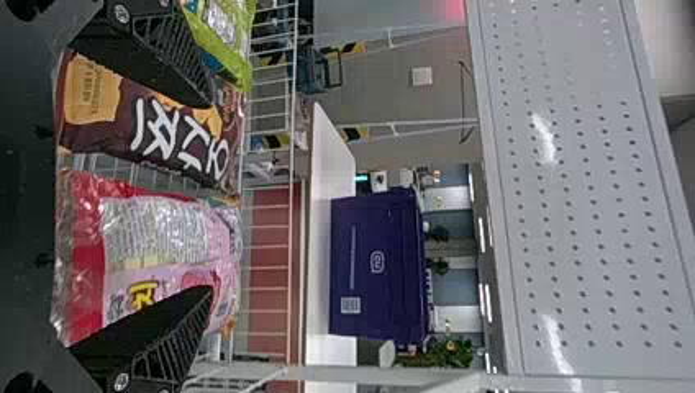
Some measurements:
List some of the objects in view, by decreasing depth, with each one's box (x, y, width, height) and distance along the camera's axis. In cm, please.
1. green plant: [395, 339, 79, 29]; 798.4 cm
2. dark blue box: [329, 188, 100, 156]; 127.5 cm
3. green snack bag: [180, 0, 76, 92]; 42.8 cm
4. white perforated metal panel: [469, 0, 226, 378]; 37.5 cm

